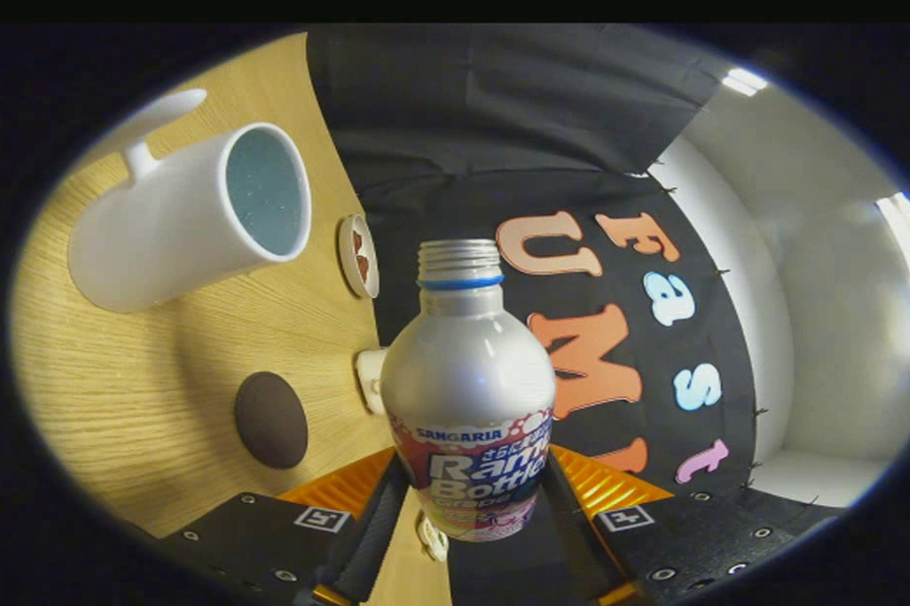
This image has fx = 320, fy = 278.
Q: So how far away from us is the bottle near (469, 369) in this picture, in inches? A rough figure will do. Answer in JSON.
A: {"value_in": 4}
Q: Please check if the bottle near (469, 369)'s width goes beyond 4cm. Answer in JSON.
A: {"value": true}
